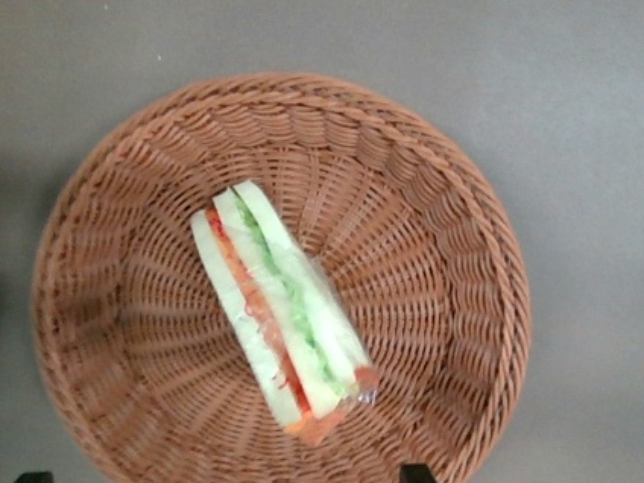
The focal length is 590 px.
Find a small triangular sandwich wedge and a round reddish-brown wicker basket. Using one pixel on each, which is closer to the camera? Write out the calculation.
Small triangular sandwich wedge: pixel (283, 313), depth ≈ 29.9 cm
Round reddish-brown wicker basket: pixel (128, 222), depth ≈ 37.2 cm
Depths: 29.9 < 37.2
Closer: small triangular sandwich wedge
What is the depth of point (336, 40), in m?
0.359
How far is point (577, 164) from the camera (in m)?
0.366
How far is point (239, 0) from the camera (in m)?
0.357
